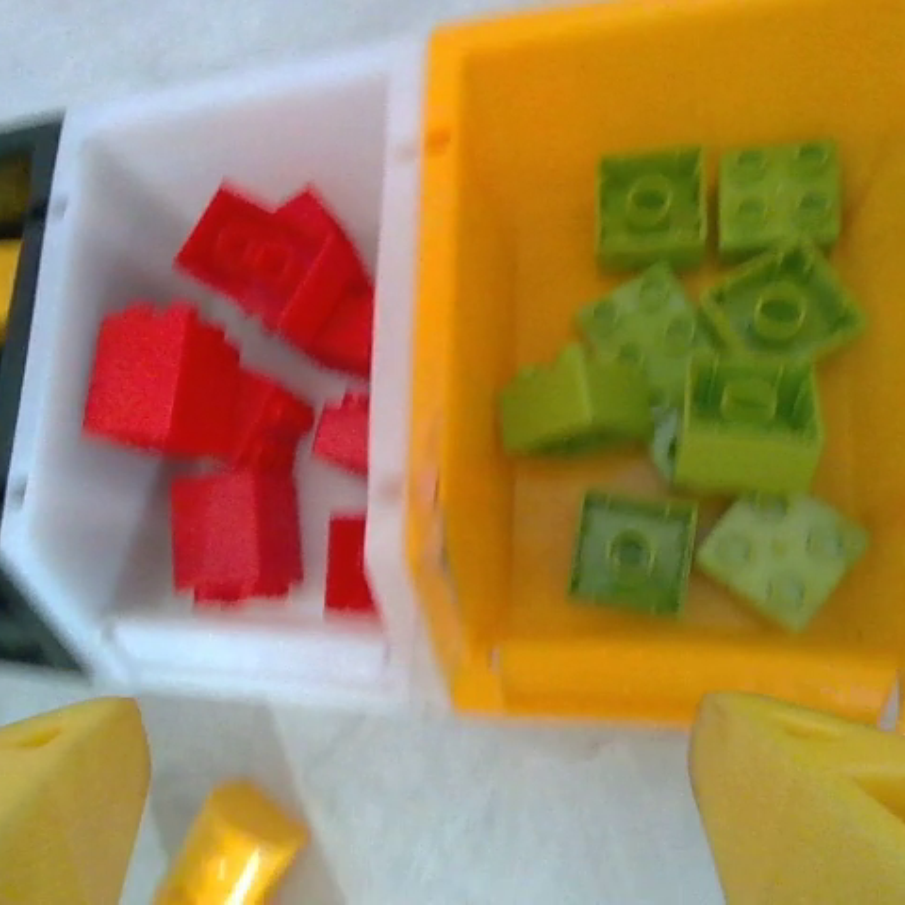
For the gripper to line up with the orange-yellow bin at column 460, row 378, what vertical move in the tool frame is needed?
Should be 10 mm up.
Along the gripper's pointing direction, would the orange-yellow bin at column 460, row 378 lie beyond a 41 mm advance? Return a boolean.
true
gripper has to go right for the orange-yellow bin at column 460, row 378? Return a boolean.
true
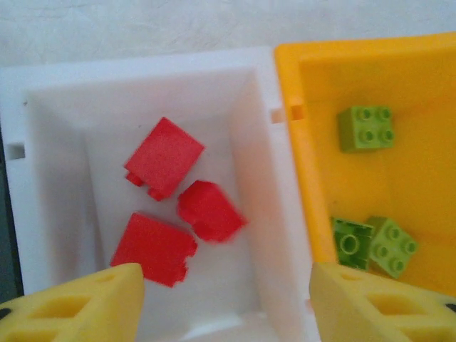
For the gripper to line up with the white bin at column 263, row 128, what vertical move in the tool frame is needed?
Should be 32 mm up.
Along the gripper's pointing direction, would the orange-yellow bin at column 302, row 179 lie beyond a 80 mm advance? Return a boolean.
false
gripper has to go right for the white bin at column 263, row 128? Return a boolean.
true
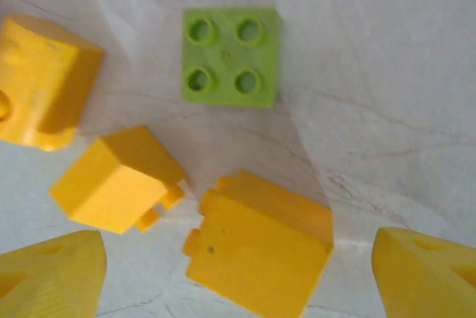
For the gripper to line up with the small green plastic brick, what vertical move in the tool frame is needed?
Should be 39 mm up.
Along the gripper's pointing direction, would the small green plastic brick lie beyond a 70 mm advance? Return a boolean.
false
